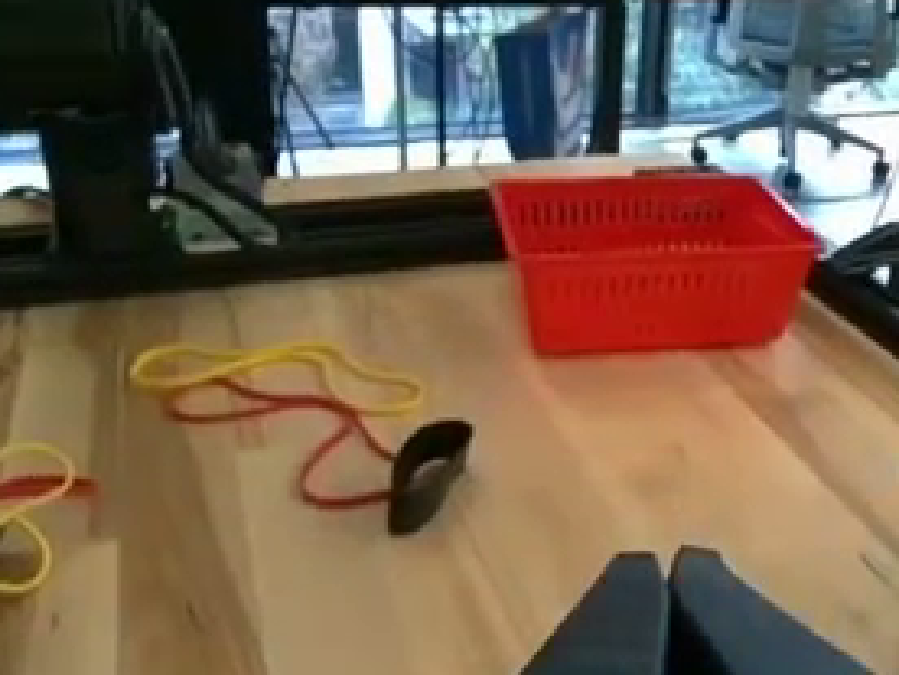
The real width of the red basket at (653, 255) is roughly 145 millimetres.
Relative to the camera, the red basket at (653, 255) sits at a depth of 490 millimetres.
